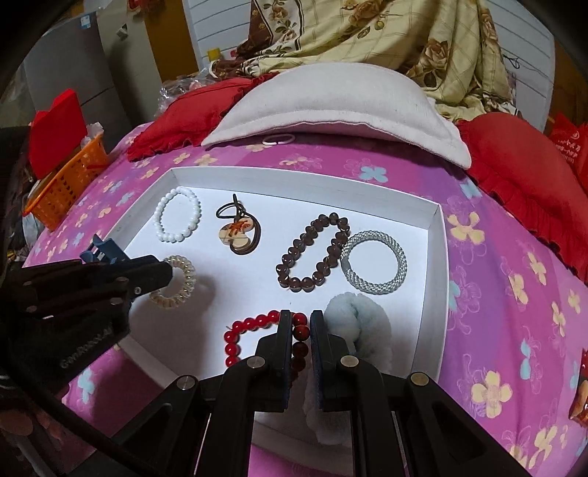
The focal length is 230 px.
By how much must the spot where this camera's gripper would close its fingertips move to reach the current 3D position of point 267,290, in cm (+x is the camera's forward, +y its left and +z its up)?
(4.8, 2.4, 1.3)

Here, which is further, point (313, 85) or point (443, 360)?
point (313, 85)

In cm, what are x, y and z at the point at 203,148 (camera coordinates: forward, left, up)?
(37.0, 17.8, 21.5)

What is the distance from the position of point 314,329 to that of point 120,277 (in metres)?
0.116

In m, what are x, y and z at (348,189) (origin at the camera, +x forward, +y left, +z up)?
(0.204, -0.050, 0.068)

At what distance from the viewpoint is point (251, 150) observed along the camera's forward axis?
0.331 m

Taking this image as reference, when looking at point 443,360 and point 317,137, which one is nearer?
point 443,360

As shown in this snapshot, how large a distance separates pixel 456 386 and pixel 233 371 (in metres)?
0.150

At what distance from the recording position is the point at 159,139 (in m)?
0.407

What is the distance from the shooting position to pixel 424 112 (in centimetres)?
22.3

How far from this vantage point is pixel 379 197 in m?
0.195

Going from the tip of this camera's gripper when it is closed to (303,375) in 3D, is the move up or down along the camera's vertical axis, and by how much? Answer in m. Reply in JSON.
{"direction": "down", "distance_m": 0.038}

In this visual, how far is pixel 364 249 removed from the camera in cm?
19.0

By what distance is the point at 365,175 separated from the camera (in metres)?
0.257

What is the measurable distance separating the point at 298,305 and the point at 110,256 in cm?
17.7

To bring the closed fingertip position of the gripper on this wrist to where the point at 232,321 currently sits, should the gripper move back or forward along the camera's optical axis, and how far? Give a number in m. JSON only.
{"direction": "forward", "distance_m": 0.036}

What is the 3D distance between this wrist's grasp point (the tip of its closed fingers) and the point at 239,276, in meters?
0.080

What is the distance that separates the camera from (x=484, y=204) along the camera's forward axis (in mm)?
199

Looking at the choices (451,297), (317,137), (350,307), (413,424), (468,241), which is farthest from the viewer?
(317,137)

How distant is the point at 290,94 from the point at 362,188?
0.699 ft

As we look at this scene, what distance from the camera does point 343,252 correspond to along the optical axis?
18.4cm

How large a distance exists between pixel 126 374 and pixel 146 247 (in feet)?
0.484

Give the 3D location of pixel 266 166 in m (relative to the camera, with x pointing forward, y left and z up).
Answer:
(0.294, 0.042, 0.132)

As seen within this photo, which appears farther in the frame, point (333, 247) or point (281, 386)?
point (333, 247)

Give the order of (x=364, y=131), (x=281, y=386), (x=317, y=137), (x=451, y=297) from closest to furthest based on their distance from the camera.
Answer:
1. (x=281, y=386)
2. (x=451, y=297)
3. (x=364, y=131)
4. (x=317, y=137)

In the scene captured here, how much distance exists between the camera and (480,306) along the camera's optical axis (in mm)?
142

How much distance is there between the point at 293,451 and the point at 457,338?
137mm
